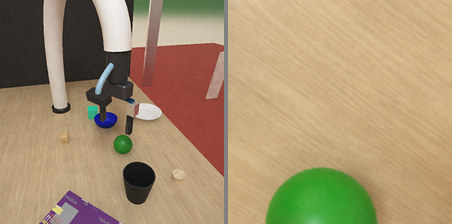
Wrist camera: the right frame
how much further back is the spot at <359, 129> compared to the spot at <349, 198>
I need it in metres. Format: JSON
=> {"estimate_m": 0.046}
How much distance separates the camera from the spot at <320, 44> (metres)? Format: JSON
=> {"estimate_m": 0.247}
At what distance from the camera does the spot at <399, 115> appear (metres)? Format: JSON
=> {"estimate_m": 0.259}
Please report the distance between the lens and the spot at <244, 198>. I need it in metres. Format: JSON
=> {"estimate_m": 0.263}
